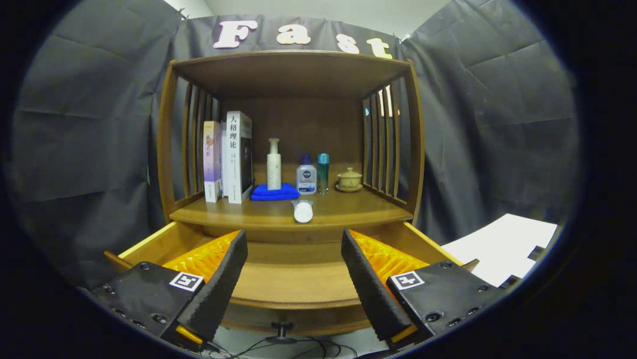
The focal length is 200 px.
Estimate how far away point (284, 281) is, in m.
0.297
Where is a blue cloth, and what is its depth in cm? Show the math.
Position in the image: (262, 194)
Opposite edges: (253, 193), (297, 190)
Size in the image = √((297 − 253)² + (193 − 190)²) = 44 px
Actual size ≈ 12.5 cm
Distance = focal length × actual size ÷ size in the image = 200 × 12.5 ÷ 44 = 56.8 cm
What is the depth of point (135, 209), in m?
0.617
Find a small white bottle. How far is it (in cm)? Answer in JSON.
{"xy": [307, 170], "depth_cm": 58.2}
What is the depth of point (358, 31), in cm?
126.1
